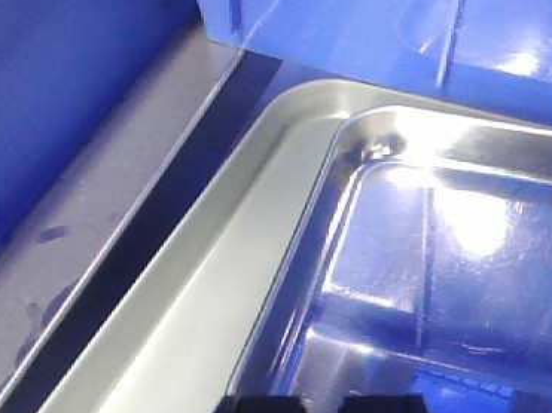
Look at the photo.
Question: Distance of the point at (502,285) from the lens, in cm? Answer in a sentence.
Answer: From where the picture was taken, the point at (502,285) is about 30.2 cm away.

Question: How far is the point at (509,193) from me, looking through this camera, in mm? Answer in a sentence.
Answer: The point at (509,193) has a depth from the camera of 339 mm.

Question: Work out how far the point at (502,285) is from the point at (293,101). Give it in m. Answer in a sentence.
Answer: The point at (502,285) and the point at (293,101) are 0.141 m apart.

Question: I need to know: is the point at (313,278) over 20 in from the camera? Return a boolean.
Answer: false

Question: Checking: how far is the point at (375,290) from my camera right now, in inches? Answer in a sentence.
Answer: Relative to the camera, the point at (375,290) sits at a depth of 12.0 in.

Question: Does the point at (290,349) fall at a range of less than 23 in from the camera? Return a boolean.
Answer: true

